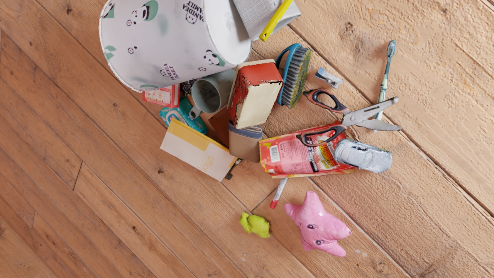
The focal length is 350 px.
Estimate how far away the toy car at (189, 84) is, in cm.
92.0
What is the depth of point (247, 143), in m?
0.876
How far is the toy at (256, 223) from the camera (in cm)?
104.5
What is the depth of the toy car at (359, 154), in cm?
75.0
